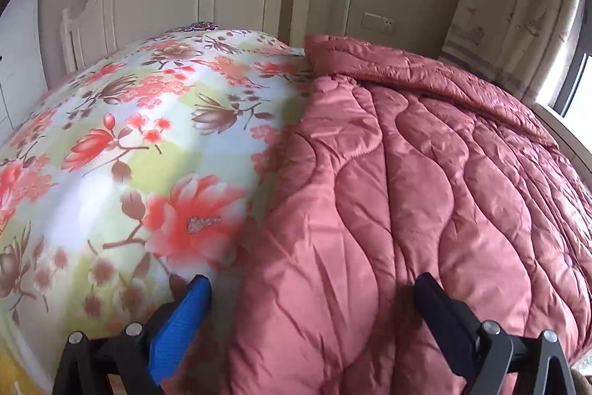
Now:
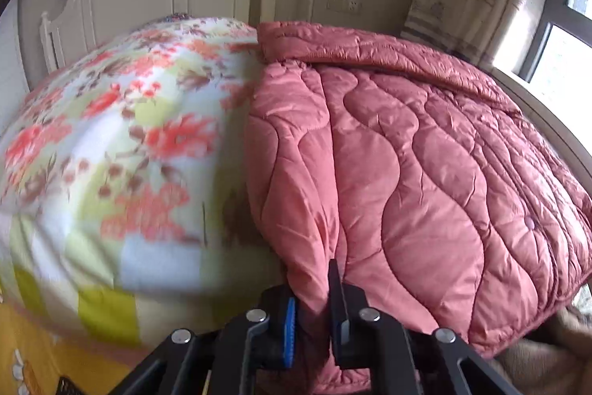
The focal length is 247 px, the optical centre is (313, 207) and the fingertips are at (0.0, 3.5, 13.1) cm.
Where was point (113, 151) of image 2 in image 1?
[99, 241]
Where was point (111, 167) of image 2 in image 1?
[97, 266]
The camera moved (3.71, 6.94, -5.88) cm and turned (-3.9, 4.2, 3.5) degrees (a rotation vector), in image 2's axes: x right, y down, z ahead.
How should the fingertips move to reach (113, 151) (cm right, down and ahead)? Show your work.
In image 1: (99, 241)
Lens distortion: too large to triangulate
Depth by eye ≈ 16.0 cm
Right of the camera ≈ -17.6 cm
Down from the camera ≈ -4.9 cm
Offset = (right, down, depth) - fingertips = (-17.6, -4.9, 16.0) - (0.0, 3.5, 13.1) = (-17.6, -8.4, 2.9) cm
Is that point where the fingertips would close? no
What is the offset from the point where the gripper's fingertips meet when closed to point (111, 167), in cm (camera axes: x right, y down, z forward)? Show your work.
In image 1: (97, 266)
Lens distortion: too large to triangulate
Depth by eye ≈ 15.0 cm
Right of the camera ≈ -16.6 cm
Down from the camera ≈ -3.3 cm
Offset = (right, down, depth) - fingertips = (-16.6, -3.3, 15.0) - (0.0, 3.5, 13.1) = (-16.6, -6.8, 1.9) cm
Is that point where the fingertips would close? no
